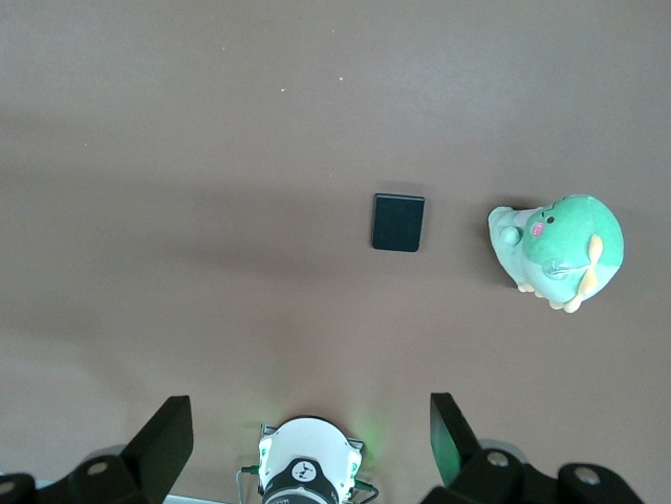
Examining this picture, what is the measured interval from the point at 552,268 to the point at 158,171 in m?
0.557

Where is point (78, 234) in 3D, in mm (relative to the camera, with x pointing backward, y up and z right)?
(-658, 31, -425)

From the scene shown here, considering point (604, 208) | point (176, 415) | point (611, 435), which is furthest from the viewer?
point (611, 435)

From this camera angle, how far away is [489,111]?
56.0 cm

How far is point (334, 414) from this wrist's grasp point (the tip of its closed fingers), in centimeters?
60.2

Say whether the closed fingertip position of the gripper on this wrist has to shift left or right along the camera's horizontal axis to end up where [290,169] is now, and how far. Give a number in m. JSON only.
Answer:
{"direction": "left", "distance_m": 0.059}

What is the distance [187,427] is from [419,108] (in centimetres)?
52.6

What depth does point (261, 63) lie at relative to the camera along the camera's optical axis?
564 mm

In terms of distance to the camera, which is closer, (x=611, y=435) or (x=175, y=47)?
(x=175, y=47)

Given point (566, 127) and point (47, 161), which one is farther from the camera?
point (47, 161)

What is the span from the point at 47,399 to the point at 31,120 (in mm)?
509

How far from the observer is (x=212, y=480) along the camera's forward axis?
78.7cm

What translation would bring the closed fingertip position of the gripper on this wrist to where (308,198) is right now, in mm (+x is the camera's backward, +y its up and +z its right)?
(-451, 142, -33)

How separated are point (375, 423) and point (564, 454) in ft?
1.106

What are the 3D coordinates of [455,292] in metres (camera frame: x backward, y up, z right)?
(-0.639, -0.061, 0.185)

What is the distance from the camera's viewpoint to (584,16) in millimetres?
518

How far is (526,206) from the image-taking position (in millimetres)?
593

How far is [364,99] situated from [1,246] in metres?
0.643

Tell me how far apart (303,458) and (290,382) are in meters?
0.122

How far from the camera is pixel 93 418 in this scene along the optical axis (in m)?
0.766

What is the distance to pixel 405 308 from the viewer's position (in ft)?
2.143

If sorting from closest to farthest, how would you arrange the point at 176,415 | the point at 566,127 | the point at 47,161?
the point at 176,415, the point at 566,127, the point at 47,161

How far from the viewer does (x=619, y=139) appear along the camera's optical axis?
1.827 ft

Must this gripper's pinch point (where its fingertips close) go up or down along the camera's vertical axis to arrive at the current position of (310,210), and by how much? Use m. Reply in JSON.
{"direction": "up", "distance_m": 0.125}

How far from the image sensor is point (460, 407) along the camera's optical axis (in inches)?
27.51

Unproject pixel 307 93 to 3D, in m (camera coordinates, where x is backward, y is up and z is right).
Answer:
(-0.571, 0.225, -0.043)

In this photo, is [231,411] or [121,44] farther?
[231,411]
